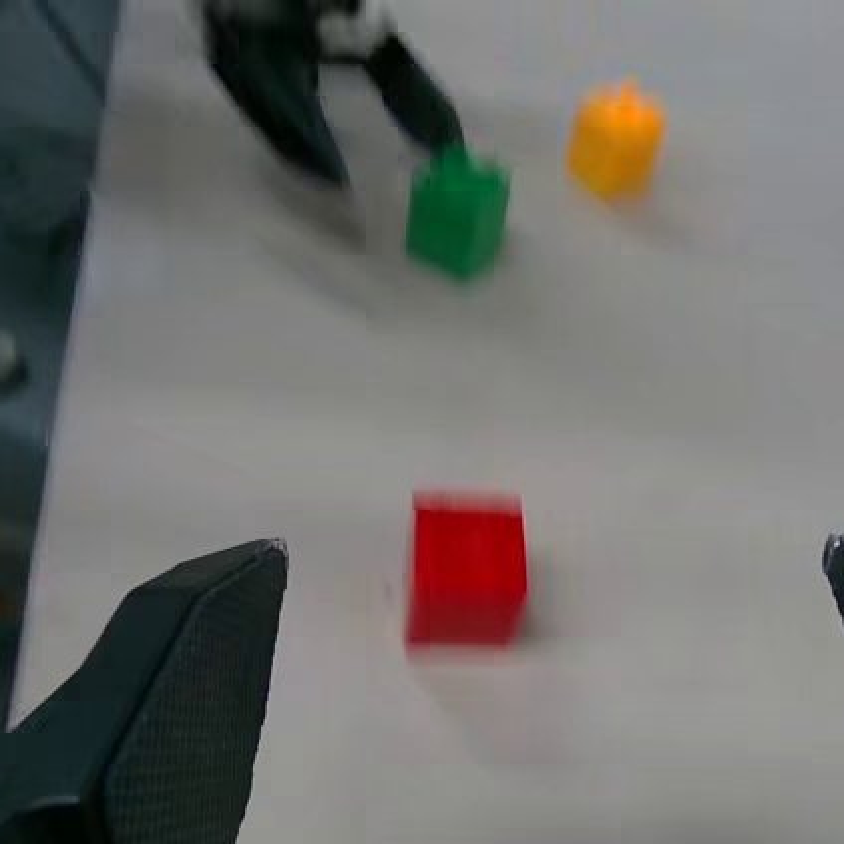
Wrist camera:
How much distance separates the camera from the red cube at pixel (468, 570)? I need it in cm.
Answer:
20.3 centimeters
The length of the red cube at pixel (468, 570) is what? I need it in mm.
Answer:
43 millimeters
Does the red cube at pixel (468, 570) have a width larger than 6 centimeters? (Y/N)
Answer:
N
